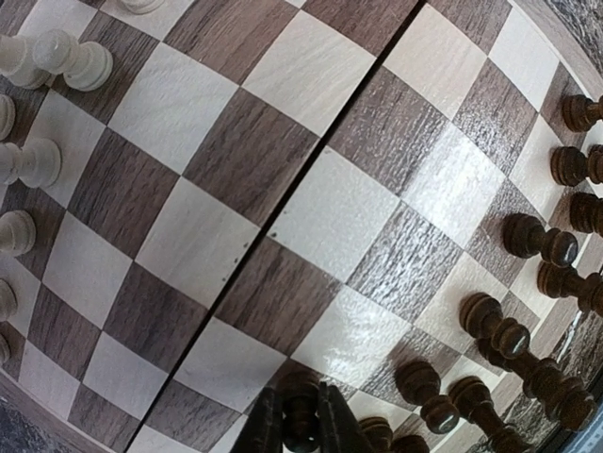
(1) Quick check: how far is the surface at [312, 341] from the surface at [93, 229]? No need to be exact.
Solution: 3 inches
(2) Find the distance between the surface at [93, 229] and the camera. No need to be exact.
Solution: 4 inches
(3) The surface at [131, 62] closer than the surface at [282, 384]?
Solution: Yes
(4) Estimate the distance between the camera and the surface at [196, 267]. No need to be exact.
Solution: 4 inches
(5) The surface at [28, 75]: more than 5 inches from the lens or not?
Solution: No
